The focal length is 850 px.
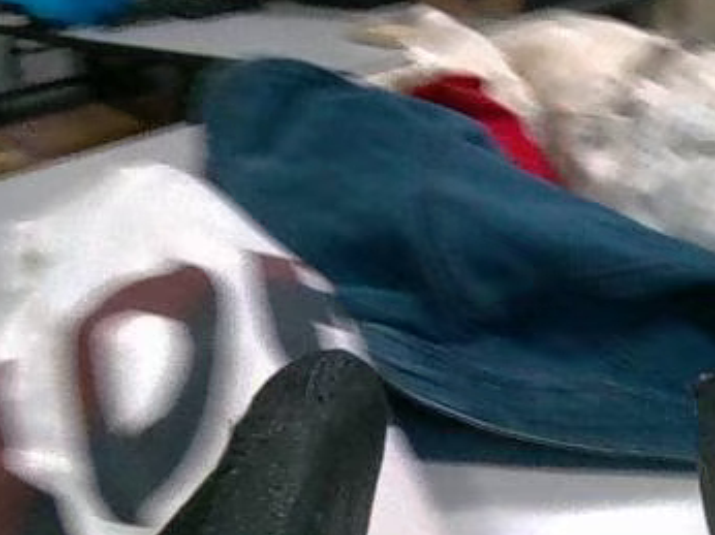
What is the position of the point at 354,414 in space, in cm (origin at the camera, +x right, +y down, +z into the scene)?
(0.0, 1.5, 8.7)

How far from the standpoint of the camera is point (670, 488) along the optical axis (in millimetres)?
287

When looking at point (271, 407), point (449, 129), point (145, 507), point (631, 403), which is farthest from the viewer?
point (449, 129)

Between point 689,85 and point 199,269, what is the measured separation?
0.978 feet

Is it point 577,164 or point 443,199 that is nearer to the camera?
point 443,199

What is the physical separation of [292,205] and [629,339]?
0.551ft

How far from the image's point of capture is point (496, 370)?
1.101 ft

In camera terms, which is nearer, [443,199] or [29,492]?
[29,492]

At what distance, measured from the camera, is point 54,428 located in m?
0.29

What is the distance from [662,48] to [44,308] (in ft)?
1.26

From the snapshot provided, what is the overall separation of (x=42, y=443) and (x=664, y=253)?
236 millimetres

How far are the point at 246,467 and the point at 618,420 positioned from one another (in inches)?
10.46

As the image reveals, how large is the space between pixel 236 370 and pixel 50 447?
2.76 inches

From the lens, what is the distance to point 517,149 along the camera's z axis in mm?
467

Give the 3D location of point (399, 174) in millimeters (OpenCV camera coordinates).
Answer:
(19, -40, 377)

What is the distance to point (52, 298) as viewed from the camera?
1.116 feet

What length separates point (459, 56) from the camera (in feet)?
2.12

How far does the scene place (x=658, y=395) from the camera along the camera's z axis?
1.039ft

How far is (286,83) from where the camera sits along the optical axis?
1.509 feet

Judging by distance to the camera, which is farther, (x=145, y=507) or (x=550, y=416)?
(x=550, y=416)

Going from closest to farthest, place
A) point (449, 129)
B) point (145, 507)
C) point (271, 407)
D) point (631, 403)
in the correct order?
1. point (271, 407)
2. point (145, 507)
3. point (631, 403)
4. point (449, 129)

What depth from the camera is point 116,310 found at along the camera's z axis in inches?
12.41

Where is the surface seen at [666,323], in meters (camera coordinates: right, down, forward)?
(0.126, 0.023, 0.328)
